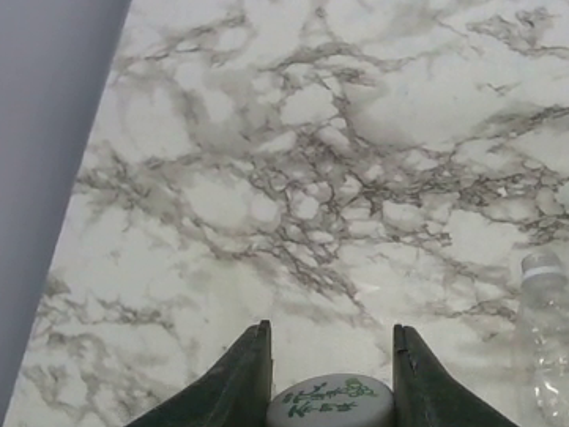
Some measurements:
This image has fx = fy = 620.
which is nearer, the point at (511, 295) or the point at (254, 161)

Closer: the point at (511, 295)

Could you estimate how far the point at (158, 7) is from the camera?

Its depth is about 72.0cm.

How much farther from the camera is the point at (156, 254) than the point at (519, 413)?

20.8cm.

